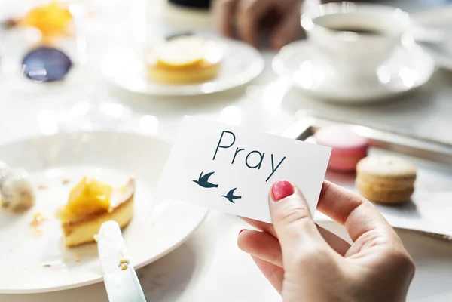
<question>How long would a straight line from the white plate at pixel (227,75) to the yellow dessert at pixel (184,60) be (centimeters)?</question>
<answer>5 centimeters</answer>
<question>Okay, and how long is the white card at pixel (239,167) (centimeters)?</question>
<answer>10 centimeters</answer>
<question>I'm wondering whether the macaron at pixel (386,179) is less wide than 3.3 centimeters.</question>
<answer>no</answer>
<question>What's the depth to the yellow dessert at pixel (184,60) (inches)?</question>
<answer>31 inches</answer>
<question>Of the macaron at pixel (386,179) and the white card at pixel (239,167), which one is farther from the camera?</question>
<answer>the macaron</answer>
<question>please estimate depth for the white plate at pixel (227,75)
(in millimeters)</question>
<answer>807 millimeters</answer>
